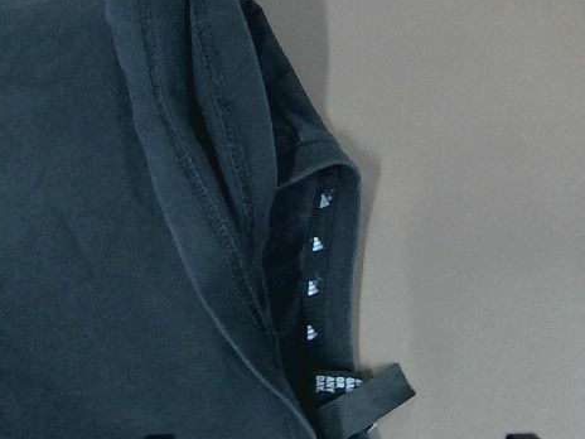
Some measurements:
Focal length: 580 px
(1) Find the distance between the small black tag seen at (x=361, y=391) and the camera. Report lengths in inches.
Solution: That's 10.1in.
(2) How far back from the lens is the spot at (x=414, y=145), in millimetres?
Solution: Looks like 290mm.
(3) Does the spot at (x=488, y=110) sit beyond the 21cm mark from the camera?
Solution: Yes
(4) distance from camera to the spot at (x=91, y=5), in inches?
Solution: I'd estimate 12.9in.
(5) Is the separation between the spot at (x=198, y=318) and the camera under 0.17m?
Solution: No
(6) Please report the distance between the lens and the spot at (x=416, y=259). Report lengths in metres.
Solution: It's about 0.273m away.
